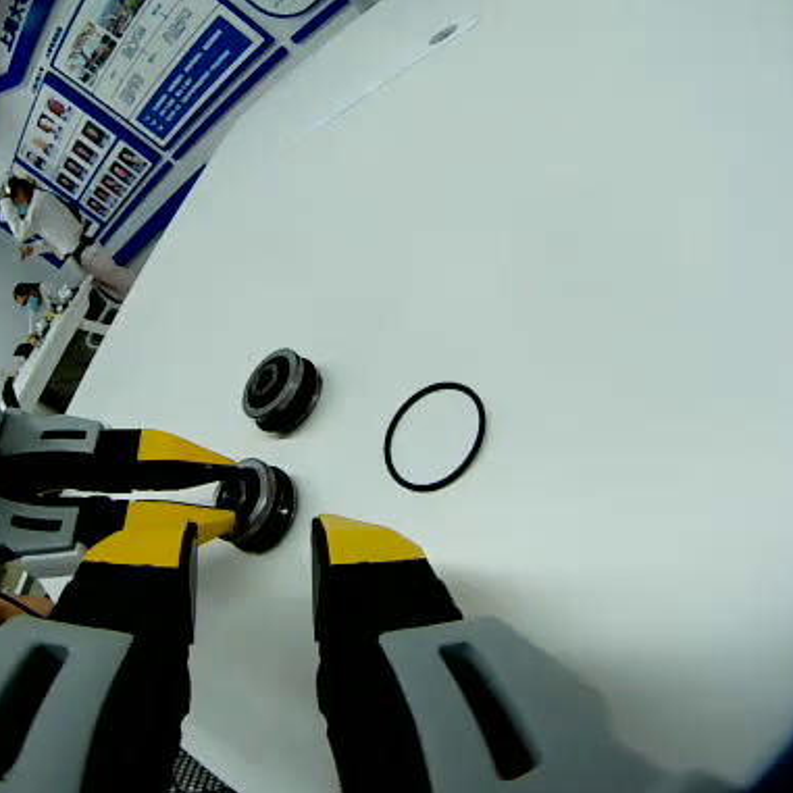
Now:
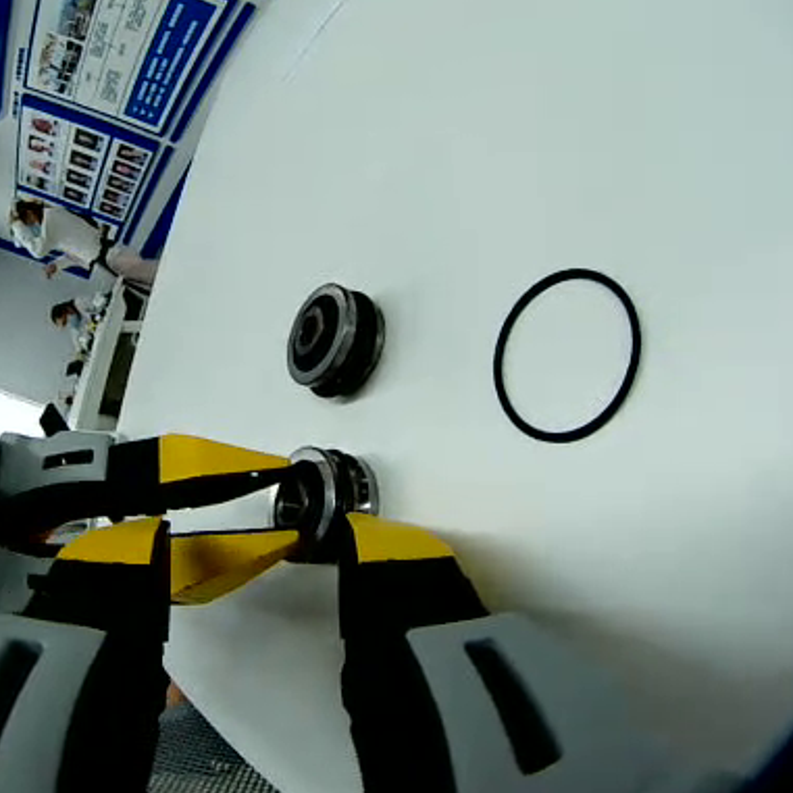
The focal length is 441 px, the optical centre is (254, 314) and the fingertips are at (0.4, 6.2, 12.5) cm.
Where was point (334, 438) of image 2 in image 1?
[265, 460]
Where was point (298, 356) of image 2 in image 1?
[252, 396]
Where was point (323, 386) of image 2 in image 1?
[266, 422]
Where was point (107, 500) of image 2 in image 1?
[93, 473]
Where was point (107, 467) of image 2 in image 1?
[95, 445]
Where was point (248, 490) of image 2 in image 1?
[200, 482]
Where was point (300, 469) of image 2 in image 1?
[244, 472]
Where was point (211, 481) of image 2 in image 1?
[174, 467]
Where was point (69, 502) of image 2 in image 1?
[60, 469]
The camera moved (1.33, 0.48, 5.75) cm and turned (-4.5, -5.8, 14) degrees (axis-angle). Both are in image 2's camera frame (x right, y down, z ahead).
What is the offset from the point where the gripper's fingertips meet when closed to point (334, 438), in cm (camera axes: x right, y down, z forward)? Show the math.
Match in image 1: (265, 460)
Lens distortion: too large to triangulate
Depth ≈ 16.7 cm
Right of the camera ≈ 3.1 cm
Down from the camera ≈ 4.9 cm
Offset = (right, down, depth) - fingertips = (3.1, 4.9, 16.7) - (0.4, 6.2, 12.5) = (2.7, -1.3, 4.2) cm
Is that point where the fingertips would close? no
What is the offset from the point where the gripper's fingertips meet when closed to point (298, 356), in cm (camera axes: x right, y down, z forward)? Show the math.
Match in image 1: (252, 396)
Lens distortion: small
Without the rotation = (252, 396) rotated by (4.5, 5.8, -14) degrees = (312, 354)
Parallax in x = 312 - 298 = 14 px
Pixels from centre = 312 - 254 = 58 px
Depth = (focal length * move right - pixels from centre * move ahead) / parallax = (441 * 1.33 - 58 * 5.75) / 14 = (586.53 - 333.5) / 14 = 253.03 / 14 = 18.1 cm
Right of the camera = (x - centre x) * depth / focal length = (298 - 254) * 18.1 / 441 = 1.8 cm
Down from the camera = (y - centre y) * depth / focal length = (356 - 314) * 18.1 / 441 = 1.7 cm
Offset = (right, down, depth) - fingertips = (1.8, 1.7, 18.1) - (0.4, 6.2, 12.5) = (1.4, -4.5, 5.6) cm
Is that point where the fingertips would close? no
